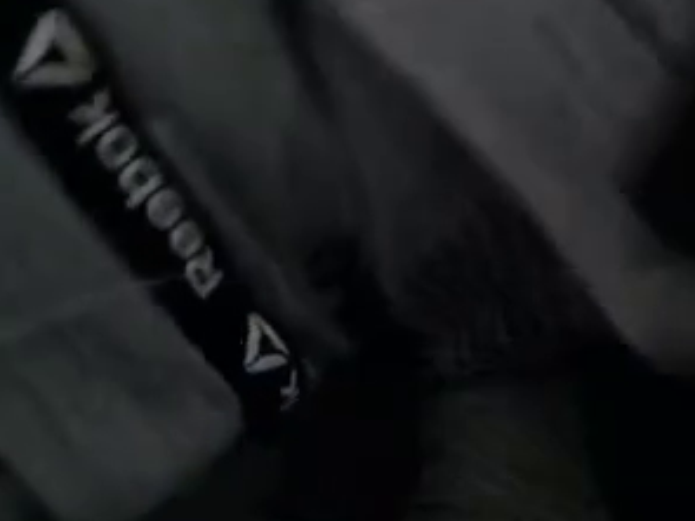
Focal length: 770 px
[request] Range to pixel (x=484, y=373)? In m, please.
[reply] 0.115
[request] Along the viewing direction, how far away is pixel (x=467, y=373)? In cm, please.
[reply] 11.5
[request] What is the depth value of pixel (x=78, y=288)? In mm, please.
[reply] 117
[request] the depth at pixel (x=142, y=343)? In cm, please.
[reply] 11.6
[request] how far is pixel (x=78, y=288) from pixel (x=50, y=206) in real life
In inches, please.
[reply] 0.5
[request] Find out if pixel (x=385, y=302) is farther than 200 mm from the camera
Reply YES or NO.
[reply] NO
